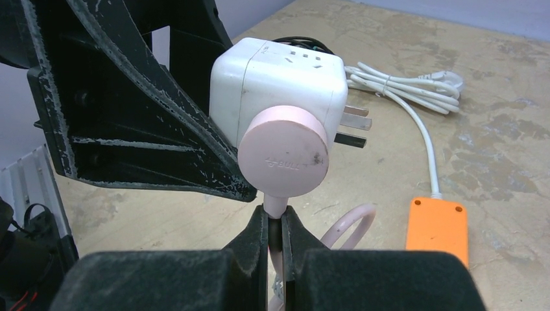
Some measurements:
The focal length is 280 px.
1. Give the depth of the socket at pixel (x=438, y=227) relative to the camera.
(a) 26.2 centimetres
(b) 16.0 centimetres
a
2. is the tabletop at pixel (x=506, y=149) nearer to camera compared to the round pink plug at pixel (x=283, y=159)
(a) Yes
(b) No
b
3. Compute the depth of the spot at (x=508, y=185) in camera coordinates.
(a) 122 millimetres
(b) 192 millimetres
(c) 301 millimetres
c
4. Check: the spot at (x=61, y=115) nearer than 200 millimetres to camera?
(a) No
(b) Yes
b
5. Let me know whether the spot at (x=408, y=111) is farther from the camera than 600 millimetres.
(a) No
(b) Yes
a
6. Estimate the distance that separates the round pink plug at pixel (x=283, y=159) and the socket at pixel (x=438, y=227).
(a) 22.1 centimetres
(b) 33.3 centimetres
a
